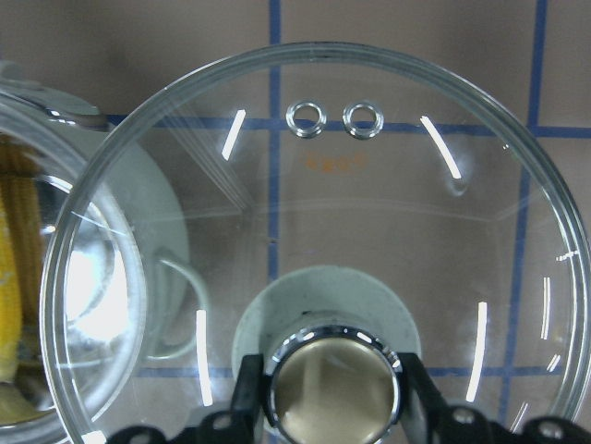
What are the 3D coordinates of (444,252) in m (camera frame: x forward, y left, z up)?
(0.373, -0.128, -0.027)

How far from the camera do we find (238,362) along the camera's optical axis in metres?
0.15

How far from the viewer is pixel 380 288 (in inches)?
6.01

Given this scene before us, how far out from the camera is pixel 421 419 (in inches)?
4.84

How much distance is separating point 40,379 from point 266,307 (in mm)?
275

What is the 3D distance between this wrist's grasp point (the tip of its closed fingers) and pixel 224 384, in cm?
8.4

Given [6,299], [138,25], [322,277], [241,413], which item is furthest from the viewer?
[138,25]

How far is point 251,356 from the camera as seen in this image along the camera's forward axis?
0.15 metres

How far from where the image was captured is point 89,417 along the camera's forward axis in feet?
0.62

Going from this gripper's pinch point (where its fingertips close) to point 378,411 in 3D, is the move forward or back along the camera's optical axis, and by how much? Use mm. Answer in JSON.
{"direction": "back", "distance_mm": 30}

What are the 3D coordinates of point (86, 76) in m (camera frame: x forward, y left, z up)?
(0.373, 0.184, 0.127)

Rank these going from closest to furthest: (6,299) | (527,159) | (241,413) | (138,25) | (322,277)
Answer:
1. (241,413)
2. (322,277)
3. (527,159)
4. (6,299)
5. (138,25)

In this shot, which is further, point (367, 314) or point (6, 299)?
point (6, 299)

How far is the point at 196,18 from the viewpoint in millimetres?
370

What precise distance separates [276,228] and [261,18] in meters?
0.18

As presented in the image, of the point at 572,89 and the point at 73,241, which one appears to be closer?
the point at 73,241

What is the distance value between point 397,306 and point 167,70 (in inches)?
12.26

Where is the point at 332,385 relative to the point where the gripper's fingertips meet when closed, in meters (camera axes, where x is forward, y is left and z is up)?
(-0.029, 0.001, 0.008)

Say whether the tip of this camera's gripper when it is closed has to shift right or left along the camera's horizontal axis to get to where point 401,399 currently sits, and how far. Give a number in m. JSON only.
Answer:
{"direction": "right", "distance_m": 0.020}

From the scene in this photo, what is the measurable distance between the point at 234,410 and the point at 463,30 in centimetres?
38.1

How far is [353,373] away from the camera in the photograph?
0.13 metres

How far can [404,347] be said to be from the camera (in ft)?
0.51

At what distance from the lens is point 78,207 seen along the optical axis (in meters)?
0.18

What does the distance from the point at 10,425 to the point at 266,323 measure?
0.26 m

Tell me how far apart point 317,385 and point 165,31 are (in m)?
0.34

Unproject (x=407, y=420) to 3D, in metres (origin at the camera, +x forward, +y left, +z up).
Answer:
(0.141, -0.036, -0.065)

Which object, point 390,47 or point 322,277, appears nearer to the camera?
point 322,277
